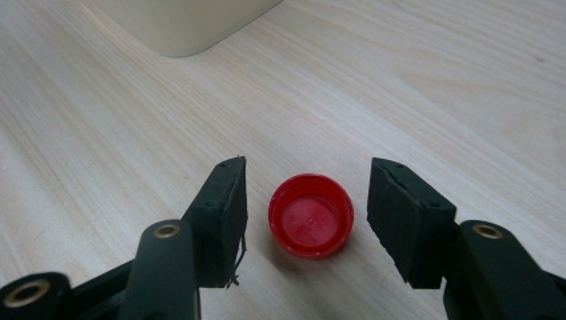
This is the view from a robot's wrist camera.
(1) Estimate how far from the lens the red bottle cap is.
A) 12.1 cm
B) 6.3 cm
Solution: A) 12.1 cm
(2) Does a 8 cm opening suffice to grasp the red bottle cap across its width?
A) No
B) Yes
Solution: B) Yes
